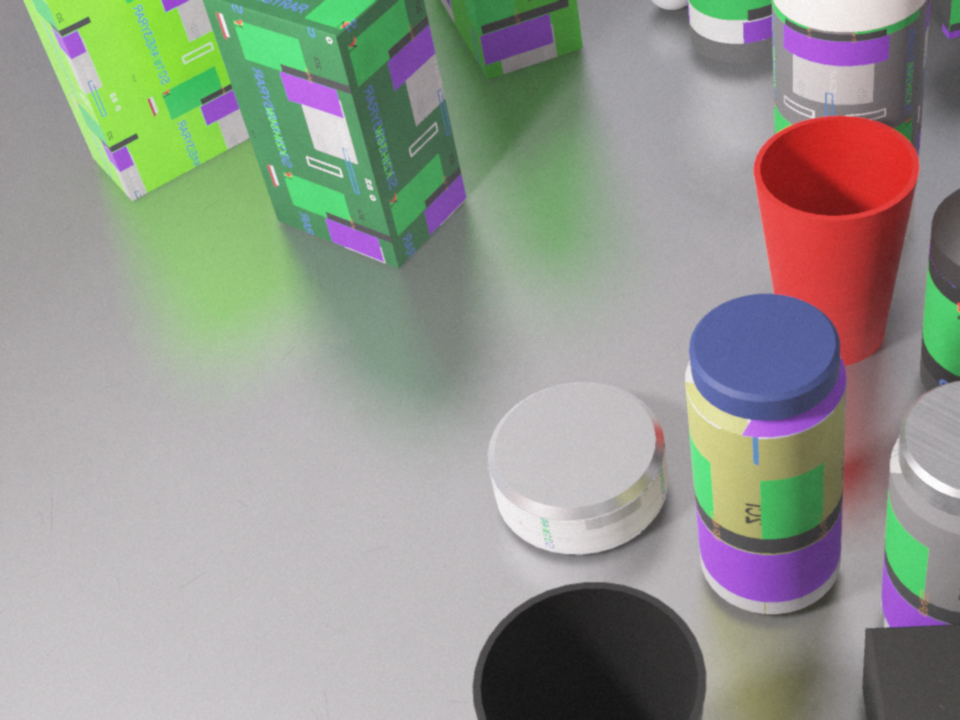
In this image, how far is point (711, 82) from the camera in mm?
935

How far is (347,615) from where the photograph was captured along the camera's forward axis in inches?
27.57

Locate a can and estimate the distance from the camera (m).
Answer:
[579,468], 0.694 m

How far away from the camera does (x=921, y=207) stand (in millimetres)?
828

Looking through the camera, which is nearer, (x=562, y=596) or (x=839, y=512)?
(x=562, y=596)

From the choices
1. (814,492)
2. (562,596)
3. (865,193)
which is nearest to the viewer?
(562,596)

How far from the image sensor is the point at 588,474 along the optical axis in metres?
0.69

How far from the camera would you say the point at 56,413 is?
0.82 metres

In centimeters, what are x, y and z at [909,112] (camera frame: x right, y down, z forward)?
(21.7, -12.5, 74.7)

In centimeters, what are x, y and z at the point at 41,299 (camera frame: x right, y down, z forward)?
(-26.5, -3.7, 89.4)

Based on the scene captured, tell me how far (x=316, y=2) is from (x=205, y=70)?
17.7cm

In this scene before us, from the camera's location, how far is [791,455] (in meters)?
0.58

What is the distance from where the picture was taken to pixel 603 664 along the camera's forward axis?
23.13 inches

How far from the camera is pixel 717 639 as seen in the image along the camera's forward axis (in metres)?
0.66

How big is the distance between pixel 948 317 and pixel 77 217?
0.54 meters

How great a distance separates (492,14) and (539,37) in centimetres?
4.0

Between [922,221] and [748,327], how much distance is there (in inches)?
11.10

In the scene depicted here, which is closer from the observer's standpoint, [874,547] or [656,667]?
[656,667]
